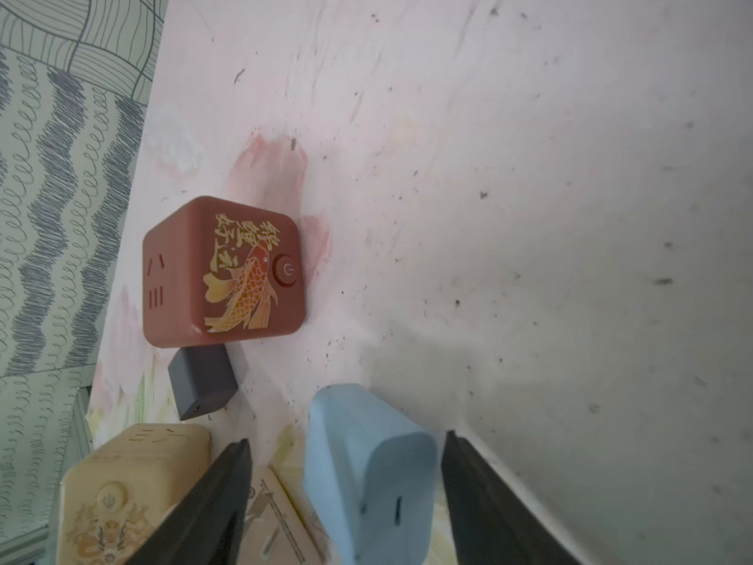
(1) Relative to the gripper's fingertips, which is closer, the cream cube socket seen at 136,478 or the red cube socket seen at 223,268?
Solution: the red cube socket
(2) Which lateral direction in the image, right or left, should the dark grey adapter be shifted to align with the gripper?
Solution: right
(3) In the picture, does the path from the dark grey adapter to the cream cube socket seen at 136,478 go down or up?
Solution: down
